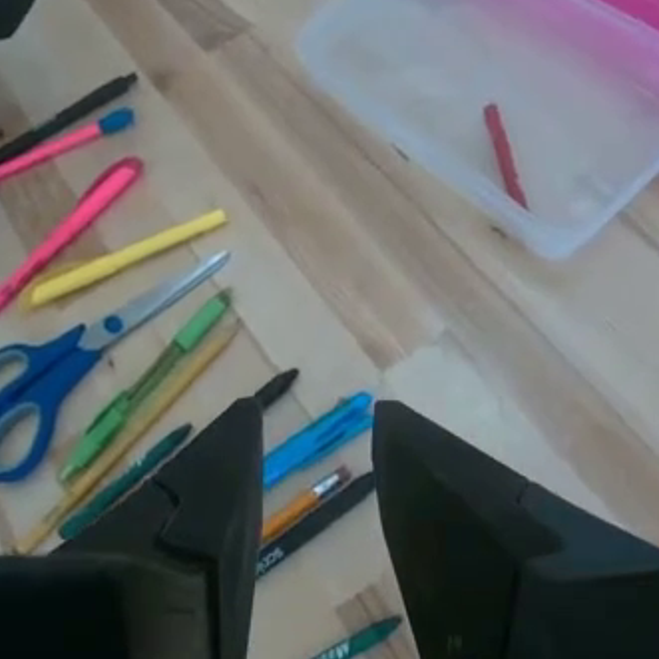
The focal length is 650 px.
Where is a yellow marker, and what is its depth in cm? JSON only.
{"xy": [48, 287], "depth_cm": 39.6}
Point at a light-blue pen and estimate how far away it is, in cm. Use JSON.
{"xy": [323, 437], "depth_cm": 32.8}
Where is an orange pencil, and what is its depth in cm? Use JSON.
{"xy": [305, 500], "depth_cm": 32.3}
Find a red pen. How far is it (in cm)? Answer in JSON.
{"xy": [124, 172], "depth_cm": 41.9}
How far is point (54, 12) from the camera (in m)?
0.51
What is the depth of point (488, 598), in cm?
6.5
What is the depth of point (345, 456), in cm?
33.2
